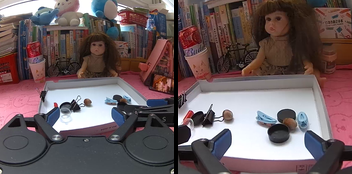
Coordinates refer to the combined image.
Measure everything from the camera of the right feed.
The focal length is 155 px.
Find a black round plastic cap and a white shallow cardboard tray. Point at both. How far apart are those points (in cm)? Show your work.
Black round plastic cap: pixel (278, 133), depth ~ 23.5 cm
White shallow cardboard tray: pixel (321, 105), depth ~ 25.6 cm
Offset across the image ~ 8.4 cm
Depth offset = 25.6 - 23.5 = 2.1 cm
Straight-line distance = sqrt(offset across the image**2 + depth offset**2) = sqrt(8.4**2 + 2.1**2) = 8.7 cm
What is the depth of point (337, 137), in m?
0.218
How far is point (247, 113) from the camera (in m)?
0.295
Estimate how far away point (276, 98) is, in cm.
32.9
